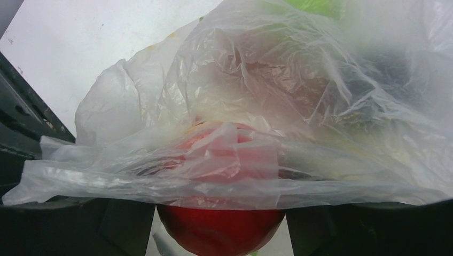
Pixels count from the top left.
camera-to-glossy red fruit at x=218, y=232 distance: 0.09 metres
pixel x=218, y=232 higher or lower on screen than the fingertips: lower
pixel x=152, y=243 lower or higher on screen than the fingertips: lower
